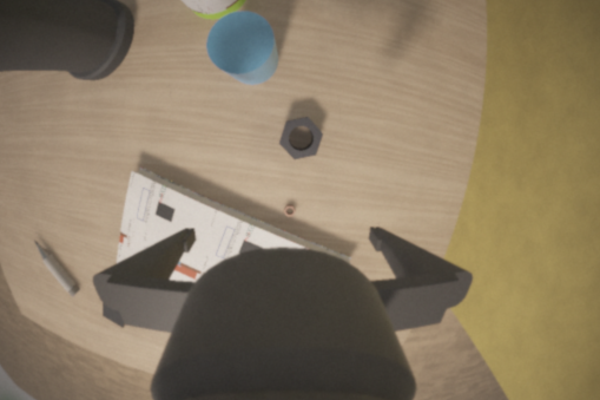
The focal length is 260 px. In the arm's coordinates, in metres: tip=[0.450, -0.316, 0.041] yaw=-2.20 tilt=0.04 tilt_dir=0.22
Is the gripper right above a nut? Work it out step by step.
Nut: pixel (301, 152)
Going straight down, the gripper lands at: (285, 181)
Error right in the image ≈ 0.013 m
Error up in the image ≈ 0.028 m
Image right, in the arm's axes = (cos(yaw), sin(yaw)) = (cos(-2.20), sin(-2.20)) = (-0.589, -0.808)
Image up, in the arm's axes = (-sin(yaw), cos(yaw)) = (0.808, -0.589)
Move = error right · image right + error up · image up = 0.013 · (-0.589, -0.808) + 0.028 · (0.808, -0.589) = (0.015, -0.027) m
Goal = tip + move = (0.450, -0.316) + (0.015, -0.027) = (0.465, -0.343) m
Length of the move = √(0.015² + (-0.027)²) = 0.031 m
Lined up (within 0.02 m)? 0.031 ≥ 0.02, so no
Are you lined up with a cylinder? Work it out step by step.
Cylinder: pixel (243, 47)
Going straight down, the gripper lands at: (285, 181)
Error right in the image ≈ -0.025 m
Error up in the image ≈ 0.103 m
Image right, in the arm's axes = (cos(yaw), sin(yaw)) = (cos(-2.20), sin(-2.20)) = (-0.589, -0.808)
Image up, in the arm's axes = (-sin(yaw), cos(yaw)) = (0.808, -0.589)
Move = error right · image right + error up · image up = -0.025 · (-0.589, -0.808) + 0.103 · (0.808, -0.589) = (0.098, -0.040) m
Goal = tip + move = (0.450, -0.316) + (0.098, -0.040) = (0.548, -0.356) m
Length of the move = √(0.098² + (-0.040)²) = 0.106 m
Lined up (within 0.02 m)? 0.106 ≥ 0.02, so no
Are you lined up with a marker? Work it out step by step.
Marker: pixel (58, 270)
Going straight down, the gripper lands at: (285, 181)
Error right in the image ≈ -0.323 m
Error up in the image ≈ -0.124 m
Image right, in the arm's axes = (cos(yaw), sin(yaw)) = (cos(-2.20), sin(-2.20)) = (-0.589, -0.808)
Image up, in the arm's axes = (-sin(yaw), cos(yaw)) = (0.808, -0.589)
Move = error right · image right + error up · image up = -0.323 · (-0.589, -0.808) + (-0.124) · (0.808, -0.589) = (0.090, 0.334) m
Goal = tip + move = (0.450, -0.316) + (0.090, 0.334) = (0.540, 0.018) m
Length of the move = √(0.090² + 0.334²) = 0.346 m
Lined up (within 0.02 m)? 0.346 ≥ 0.02, so no
